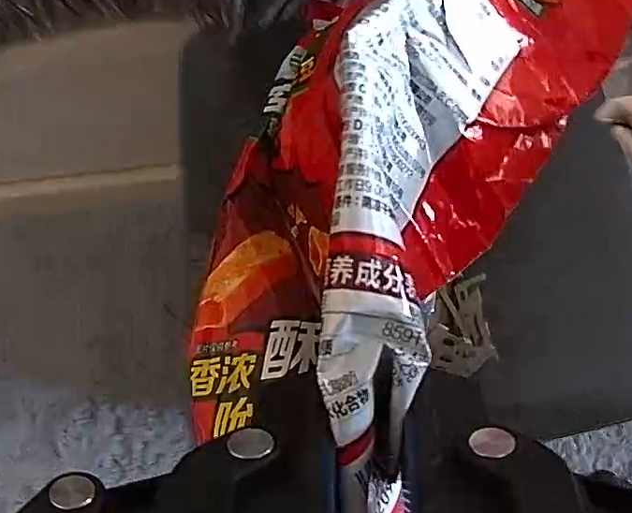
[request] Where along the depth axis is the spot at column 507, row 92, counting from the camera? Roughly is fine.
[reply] 126 millimeters
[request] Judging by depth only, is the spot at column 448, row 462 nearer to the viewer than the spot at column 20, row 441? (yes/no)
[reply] yes
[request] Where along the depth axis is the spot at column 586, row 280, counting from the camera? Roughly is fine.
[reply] 217 millimeters
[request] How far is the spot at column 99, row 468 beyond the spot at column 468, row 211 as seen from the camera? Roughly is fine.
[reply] 270 millimeters
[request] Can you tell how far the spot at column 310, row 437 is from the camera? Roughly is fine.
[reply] 85 millimeters
